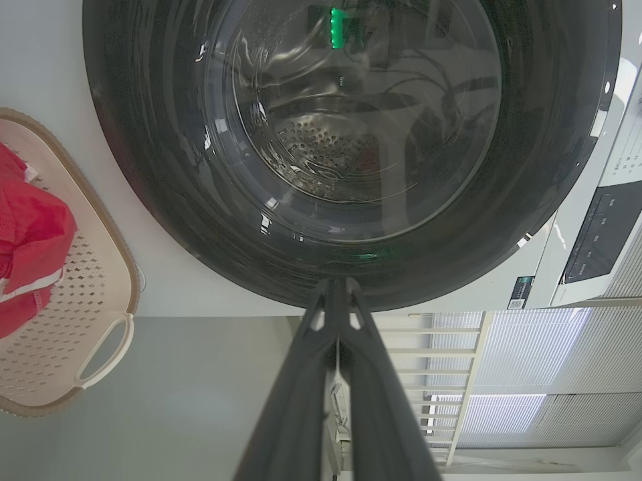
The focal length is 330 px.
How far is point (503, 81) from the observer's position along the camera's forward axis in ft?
1.01

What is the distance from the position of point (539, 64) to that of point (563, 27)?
32mm

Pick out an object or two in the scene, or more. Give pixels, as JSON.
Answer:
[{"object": "steel drum", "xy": [327, 144]}]

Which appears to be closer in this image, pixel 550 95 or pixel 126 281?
pixel 550 95

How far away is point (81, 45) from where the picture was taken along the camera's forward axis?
36.2 cm

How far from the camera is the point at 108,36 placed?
0.30 metres

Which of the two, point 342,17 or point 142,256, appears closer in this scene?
point 342,17

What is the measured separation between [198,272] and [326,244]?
7.51 inches

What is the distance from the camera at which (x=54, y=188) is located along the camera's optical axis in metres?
0.40

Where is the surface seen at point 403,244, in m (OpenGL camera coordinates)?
(0.110, -0.004, -0.426)

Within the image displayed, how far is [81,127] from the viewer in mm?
402

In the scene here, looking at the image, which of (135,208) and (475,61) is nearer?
(475,61)

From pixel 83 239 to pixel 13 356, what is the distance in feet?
0.56

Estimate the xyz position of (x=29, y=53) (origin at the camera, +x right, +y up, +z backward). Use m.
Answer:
(-0.338, 0.218, -0.377)

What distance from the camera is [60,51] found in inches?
14.56

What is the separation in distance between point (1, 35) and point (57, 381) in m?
0.42

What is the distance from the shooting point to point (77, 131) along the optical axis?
1.332ft

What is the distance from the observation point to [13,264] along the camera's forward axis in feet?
0.96
